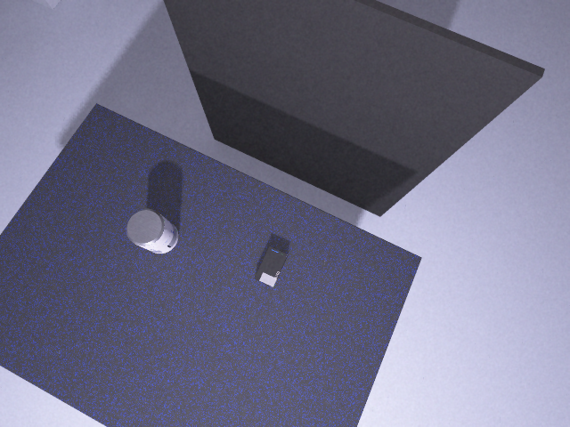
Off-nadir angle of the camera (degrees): 15
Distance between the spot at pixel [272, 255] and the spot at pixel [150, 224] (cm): 25.6
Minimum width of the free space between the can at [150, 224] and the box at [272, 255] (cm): 19.0
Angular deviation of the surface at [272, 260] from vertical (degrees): 90
